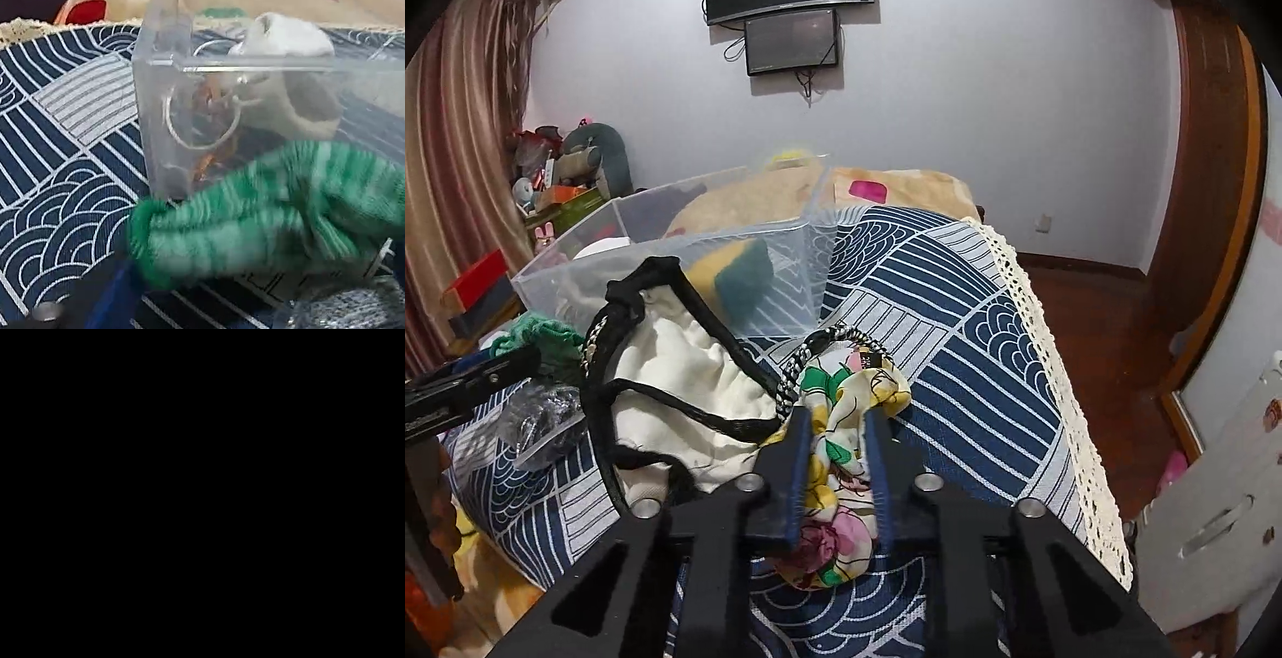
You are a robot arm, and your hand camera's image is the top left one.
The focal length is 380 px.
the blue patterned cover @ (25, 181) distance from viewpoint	7.2 in
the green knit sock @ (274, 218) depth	4.1 in
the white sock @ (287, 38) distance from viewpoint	6.3 in
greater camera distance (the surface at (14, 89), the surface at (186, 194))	The surface at (14, 89)
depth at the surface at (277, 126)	5.6 in
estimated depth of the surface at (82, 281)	3.6 in
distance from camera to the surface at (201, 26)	11.2 in
